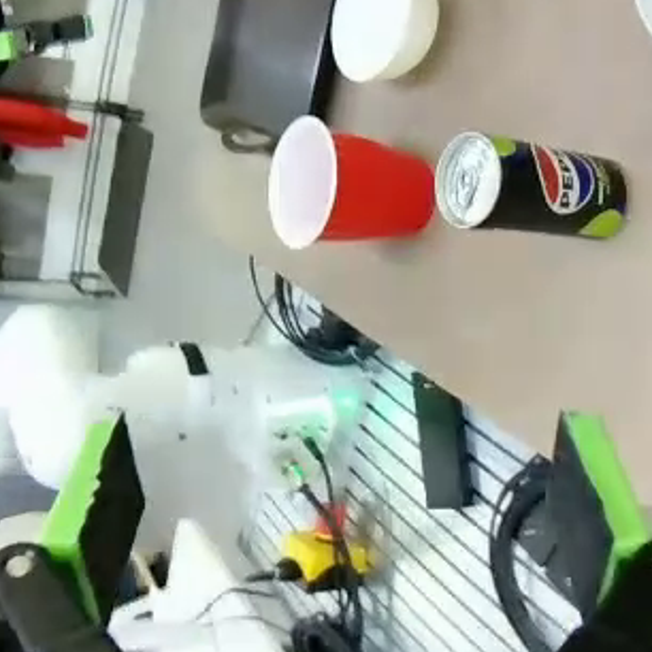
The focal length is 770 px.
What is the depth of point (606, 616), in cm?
8.4
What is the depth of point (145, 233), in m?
3.756
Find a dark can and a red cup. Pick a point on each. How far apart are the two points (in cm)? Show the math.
Dark can: pixel (497, 182), depth ≈ 39.3 cm
Red cup: pixel (339, 186), depth ≈ 54.4 cm
Offset across the image ≈ 7.9 cm
Depth offset = 54.4 - 39.3 = 15.1 cm
Straight-line distance = √(offset across the image² + depth offset²) = √(7.9² + 15.1²) = 17.0 cm
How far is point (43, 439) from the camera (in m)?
0.746
